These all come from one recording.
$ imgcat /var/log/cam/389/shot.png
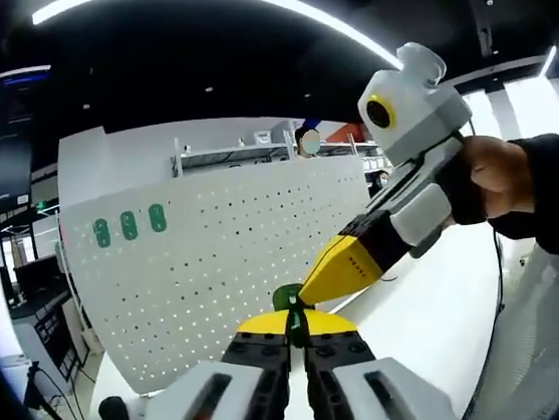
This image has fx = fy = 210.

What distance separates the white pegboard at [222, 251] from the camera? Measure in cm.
Roughly 35.1 cm from the viewpoint.
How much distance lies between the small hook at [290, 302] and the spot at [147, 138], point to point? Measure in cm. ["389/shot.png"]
roughly 312.7 cm
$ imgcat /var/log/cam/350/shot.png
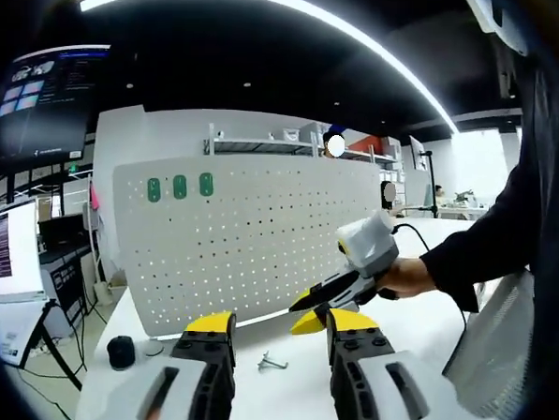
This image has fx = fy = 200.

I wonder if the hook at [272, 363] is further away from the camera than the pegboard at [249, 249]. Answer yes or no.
No.
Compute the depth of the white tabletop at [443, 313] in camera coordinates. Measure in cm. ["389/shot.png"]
28.9 cm from the camera.
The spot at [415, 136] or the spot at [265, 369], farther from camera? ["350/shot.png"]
The spot at [415, 136].
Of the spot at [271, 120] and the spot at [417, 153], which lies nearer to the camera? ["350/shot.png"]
The closer one is the spot at [417, 153].
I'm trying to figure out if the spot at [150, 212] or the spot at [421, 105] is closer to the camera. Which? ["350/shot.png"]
The spot at [150, 212] is in front.
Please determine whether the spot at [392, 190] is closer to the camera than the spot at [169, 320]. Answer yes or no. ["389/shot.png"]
Yes.
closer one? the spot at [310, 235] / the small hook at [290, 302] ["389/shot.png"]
The small hook at [290, 302] is closer to the camera.
